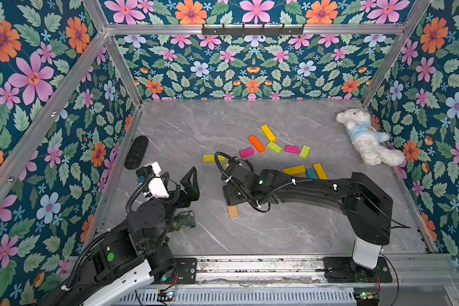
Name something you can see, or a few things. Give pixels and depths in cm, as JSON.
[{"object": "horizontal aluminium frame bar", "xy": [108, 29], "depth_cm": 94.7}, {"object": "white teddy bear", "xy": [360, 128], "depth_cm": 99.2}, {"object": "floral patterned pouch", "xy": [188, 219], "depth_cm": 83.4}, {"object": "black hook rail", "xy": [283, 31], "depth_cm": 93.3}, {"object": "yellow block at back", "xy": [267, 131], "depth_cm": 109.3}, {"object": "metal base rail", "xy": [428, 270], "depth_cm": 76.3}]
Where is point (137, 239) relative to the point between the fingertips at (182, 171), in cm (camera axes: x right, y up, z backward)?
-4.3, -9.5, 19.9
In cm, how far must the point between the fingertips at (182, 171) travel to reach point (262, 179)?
22.8
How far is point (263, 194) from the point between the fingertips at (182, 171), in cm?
24.0
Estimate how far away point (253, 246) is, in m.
0.81
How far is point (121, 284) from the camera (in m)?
0.59
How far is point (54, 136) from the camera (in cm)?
73.0
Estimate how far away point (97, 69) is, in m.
0.94
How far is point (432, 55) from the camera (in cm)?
84.9
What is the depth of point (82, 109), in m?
0.86
